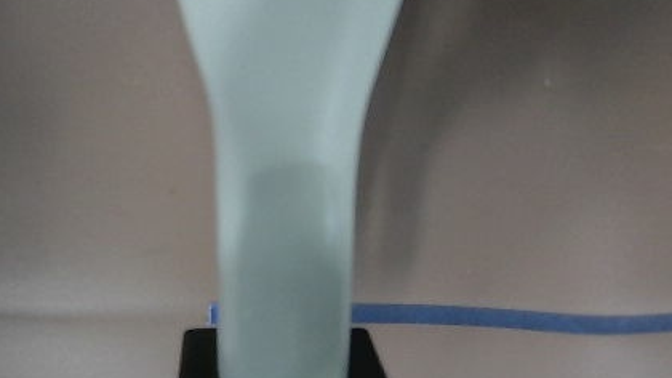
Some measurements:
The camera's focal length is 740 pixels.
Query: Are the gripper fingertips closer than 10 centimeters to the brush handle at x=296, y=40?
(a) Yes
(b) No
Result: a
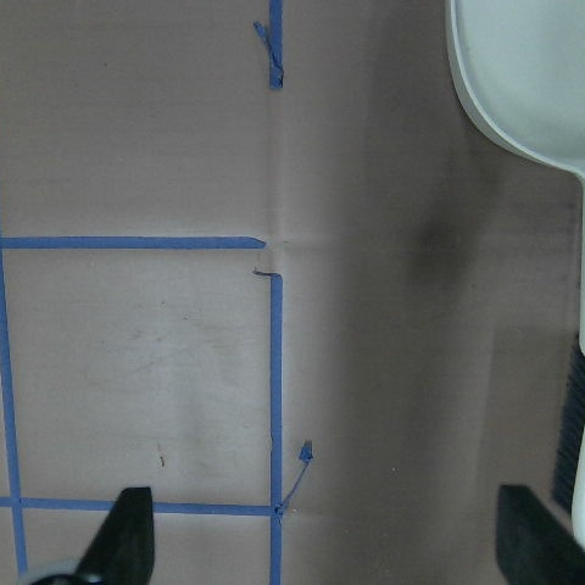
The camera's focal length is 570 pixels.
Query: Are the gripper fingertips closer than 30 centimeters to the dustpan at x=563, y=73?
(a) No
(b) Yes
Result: a
